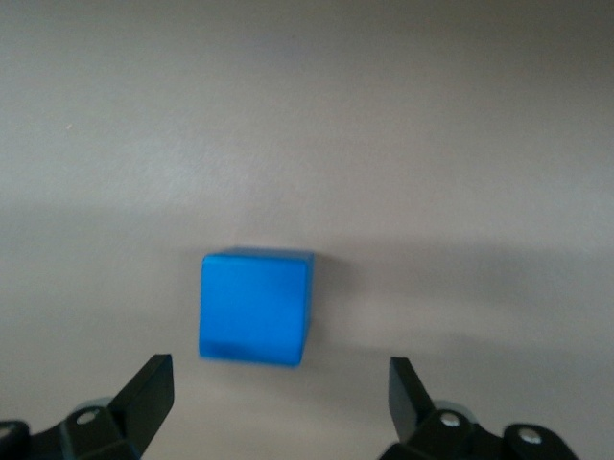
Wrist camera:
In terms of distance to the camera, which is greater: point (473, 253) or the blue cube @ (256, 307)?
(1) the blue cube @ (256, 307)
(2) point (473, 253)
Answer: 2
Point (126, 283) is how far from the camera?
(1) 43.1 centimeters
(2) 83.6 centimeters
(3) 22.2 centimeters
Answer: 3
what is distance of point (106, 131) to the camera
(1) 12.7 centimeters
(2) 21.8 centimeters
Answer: 2
